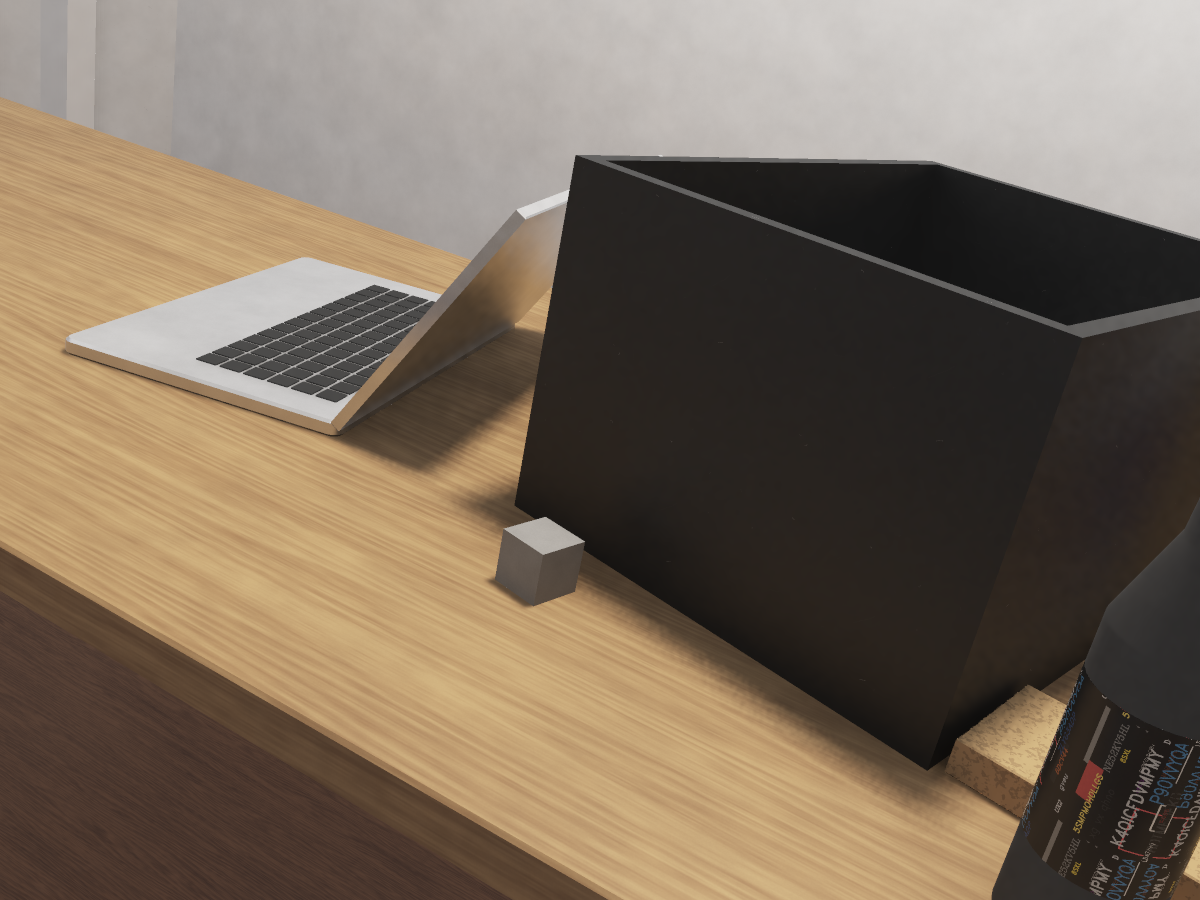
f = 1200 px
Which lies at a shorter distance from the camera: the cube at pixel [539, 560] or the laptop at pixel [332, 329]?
the cube
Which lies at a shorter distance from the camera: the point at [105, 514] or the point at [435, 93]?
the point at [105, 514]
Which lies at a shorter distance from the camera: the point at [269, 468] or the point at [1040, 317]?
the point at [1040, 317]
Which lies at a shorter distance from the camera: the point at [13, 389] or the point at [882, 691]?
the point at [882, 691]
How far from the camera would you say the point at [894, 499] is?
0.561m
